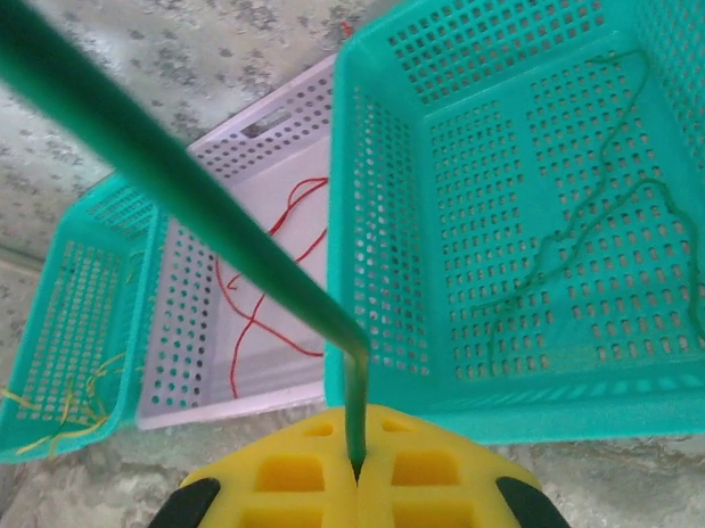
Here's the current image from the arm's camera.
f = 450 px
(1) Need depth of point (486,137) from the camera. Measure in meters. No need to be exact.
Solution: 0.40 meters.
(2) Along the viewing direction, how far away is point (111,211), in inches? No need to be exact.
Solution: 25 inches.
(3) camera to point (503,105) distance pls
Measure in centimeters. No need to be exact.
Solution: 41 centimeters.
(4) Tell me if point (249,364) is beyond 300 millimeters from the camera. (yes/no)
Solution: Yes.
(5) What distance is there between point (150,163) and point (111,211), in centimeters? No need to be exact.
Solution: 70 centimeters.
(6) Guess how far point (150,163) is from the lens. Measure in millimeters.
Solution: 33 millimeters.
